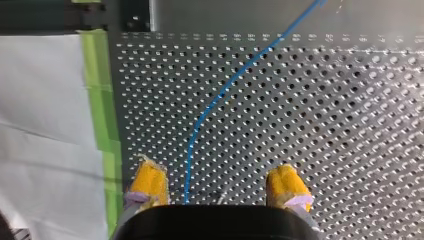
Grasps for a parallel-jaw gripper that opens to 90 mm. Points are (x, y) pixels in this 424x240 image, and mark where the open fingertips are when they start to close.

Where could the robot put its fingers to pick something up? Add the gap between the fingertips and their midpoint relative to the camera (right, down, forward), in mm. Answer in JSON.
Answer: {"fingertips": [[181, 154], [197, 159]], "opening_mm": 29, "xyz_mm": [-40, 48, 506]}

